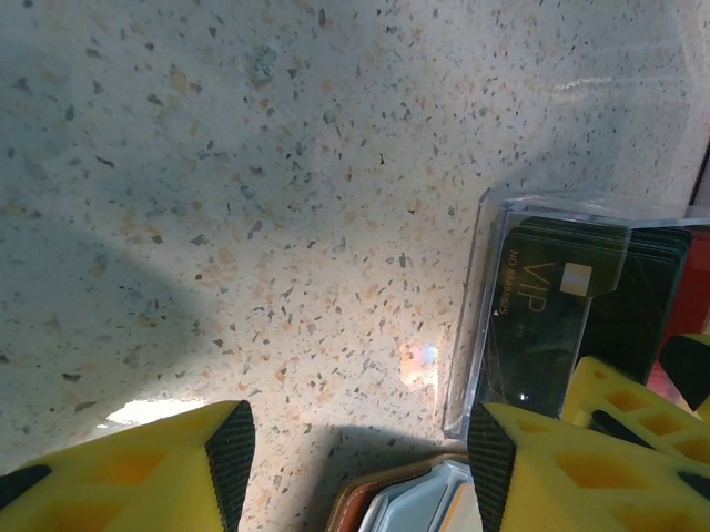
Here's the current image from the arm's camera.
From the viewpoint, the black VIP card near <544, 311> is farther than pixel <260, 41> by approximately 6.3 cm.
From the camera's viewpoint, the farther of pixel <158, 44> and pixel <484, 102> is pixel <484, 102>.
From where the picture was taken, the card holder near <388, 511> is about 14.2 cm away.
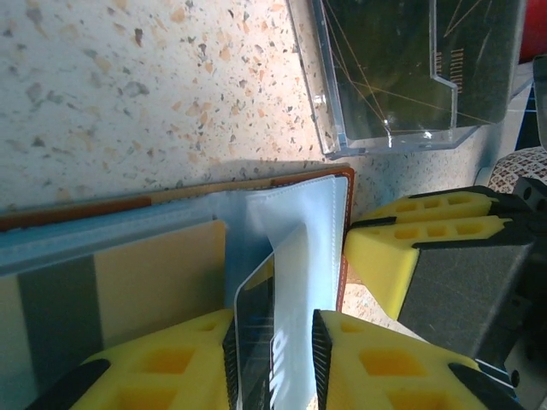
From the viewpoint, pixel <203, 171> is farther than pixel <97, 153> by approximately 2.2 cm.
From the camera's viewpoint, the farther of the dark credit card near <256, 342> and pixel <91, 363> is the dark credit card near <256, 342>.
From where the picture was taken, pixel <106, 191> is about 8.0 cm away.
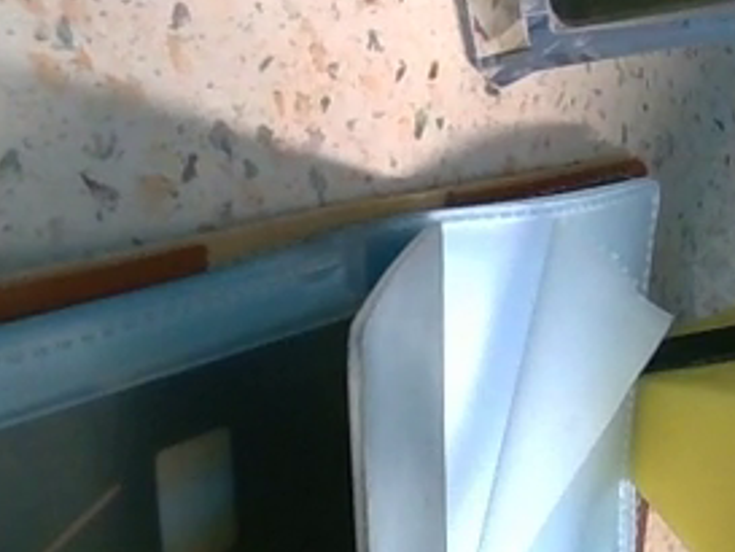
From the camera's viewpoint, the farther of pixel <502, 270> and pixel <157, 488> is pixel <502, 270>.
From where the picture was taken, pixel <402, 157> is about 12.6 cm away.
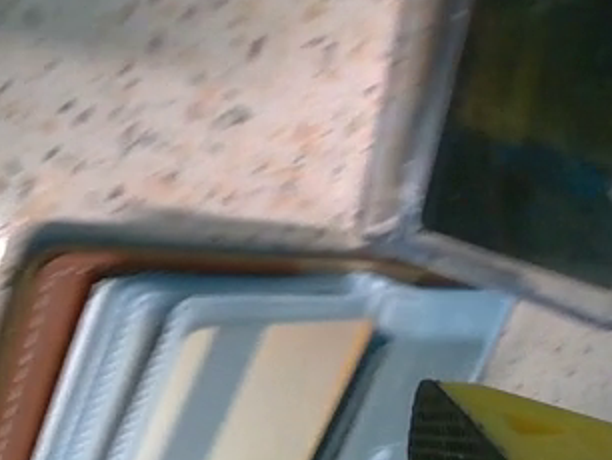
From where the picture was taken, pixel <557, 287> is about 15.6 cm away.
